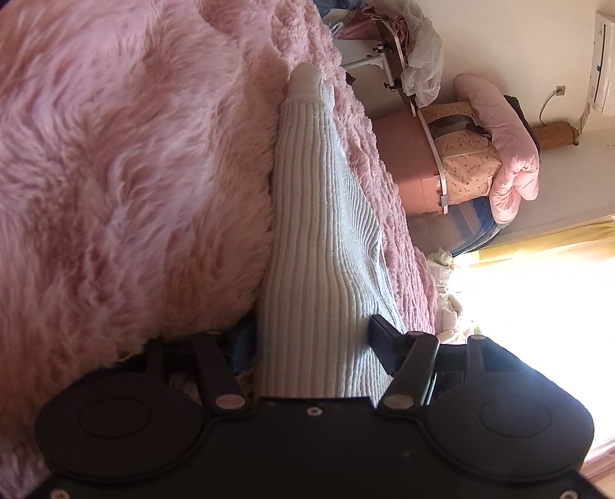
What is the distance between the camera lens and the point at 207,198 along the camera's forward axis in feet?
0.351

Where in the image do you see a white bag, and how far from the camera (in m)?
[418,43], 0.888 m

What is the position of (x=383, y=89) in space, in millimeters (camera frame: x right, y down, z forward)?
(377, -901, 1399)

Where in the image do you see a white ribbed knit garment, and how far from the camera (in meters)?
(315, 215), 0.141 meters

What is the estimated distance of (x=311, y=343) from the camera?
4.44 inches

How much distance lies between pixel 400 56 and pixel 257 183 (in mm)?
1210

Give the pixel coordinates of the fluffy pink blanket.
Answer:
(135,172)

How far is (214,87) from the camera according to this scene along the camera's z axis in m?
0.107

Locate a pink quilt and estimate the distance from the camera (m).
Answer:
(506, 154), 1.089 m

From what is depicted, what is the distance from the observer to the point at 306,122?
0.168 m

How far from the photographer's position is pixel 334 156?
6.63 inches

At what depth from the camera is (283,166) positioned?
0.152 metres

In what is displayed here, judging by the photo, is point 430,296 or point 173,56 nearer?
point 173,56

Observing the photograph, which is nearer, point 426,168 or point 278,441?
point 278,441

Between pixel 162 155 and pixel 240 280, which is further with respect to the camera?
pixel 240 280

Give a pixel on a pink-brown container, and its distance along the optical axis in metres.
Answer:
[407,154], 1.364 metres

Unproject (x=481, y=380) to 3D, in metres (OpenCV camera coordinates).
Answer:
(0.045, 0.036, 0.063)

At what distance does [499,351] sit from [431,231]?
1665 millimetres

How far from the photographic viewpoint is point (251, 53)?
0.145 metres

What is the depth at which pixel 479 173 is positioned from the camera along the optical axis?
1231 millimetres

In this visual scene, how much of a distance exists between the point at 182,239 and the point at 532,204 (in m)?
2.020

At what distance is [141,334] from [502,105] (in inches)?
66.04
